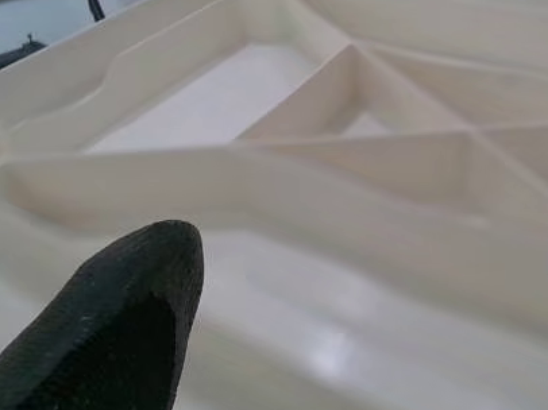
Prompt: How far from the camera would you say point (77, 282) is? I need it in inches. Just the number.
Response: 3.1

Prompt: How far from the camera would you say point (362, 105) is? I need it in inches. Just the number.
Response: 9.0

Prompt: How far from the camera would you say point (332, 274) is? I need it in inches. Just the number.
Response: 6.5

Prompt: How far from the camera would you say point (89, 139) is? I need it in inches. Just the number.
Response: 10.0

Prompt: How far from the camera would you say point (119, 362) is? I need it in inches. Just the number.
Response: 2.8

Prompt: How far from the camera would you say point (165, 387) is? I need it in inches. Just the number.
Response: 3.4

